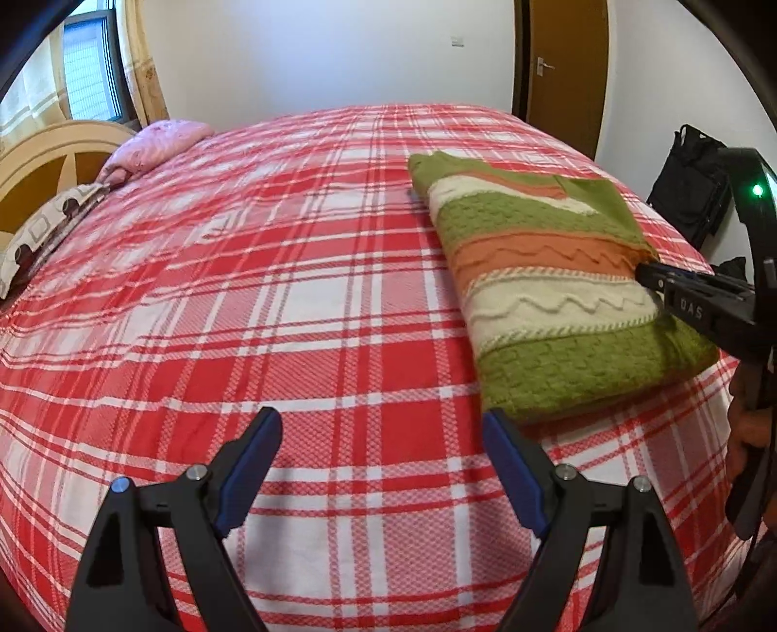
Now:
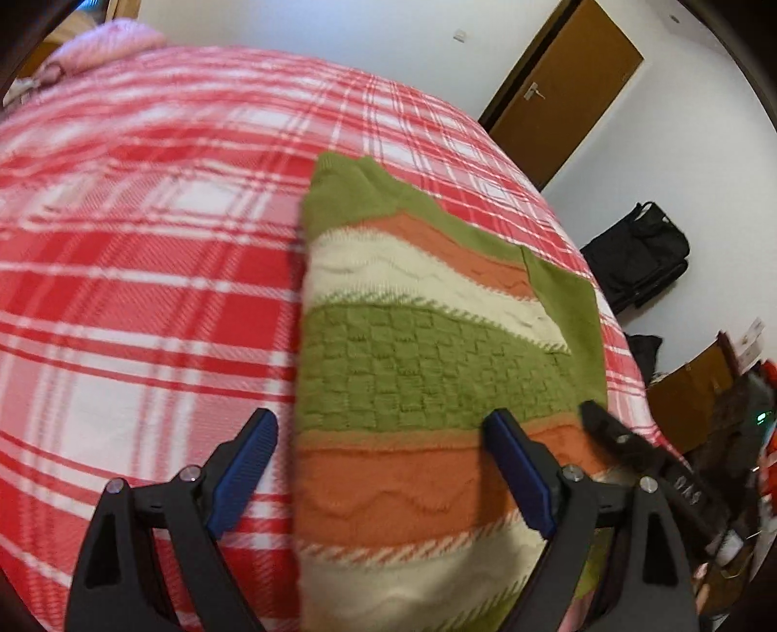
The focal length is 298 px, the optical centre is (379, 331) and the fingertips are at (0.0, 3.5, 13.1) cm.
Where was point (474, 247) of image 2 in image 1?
[522, 182]
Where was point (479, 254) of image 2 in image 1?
[526, 185]
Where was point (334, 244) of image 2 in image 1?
[439, 185]
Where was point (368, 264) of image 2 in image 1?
[460, 186]
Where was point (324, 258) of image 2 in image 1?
[436, 191]
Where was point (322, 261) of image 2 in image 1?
[435, 192]
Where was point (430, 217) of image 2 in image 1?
[488, 171]
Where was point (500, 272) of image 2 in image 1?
[543, 191]
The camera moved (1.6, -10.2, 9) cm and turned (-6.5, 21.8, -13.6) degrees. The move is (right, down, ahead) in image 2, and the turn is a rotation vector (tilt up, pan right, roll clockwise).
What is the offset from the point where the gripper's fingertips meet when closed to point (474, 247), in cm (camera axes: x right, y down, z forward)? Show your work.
Same point in image 1: (522, 182)
Lens distortion: too large to triangulate
Depth: about 19.0 cm
Right of the camera: about 6.5 cm
Down from the camera: about -5.7 cm
Offset = (right, down, depth) - fingertips = (6.5, -5.7, 19.0) - (0.0, 3.5, 13.1) = (6.5, -9.2, 5.9) cm
Between the fingers? no
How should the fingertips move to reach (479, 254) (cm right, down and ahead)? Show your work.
Same point in image 1: (526, 185)
Lens distortion: too large to triangulate
Depth: about 18.7 cm
Right of the camera: about 6.7 cm
Down from the camera: about -5.1 cm
Offset = (right, down, depth) - fingertips = (6.7, -5.1, 18.7) - (0.0, 3.5, 13.1) = (6.7, -8.6, 5.6) cm
Between the fingers? no
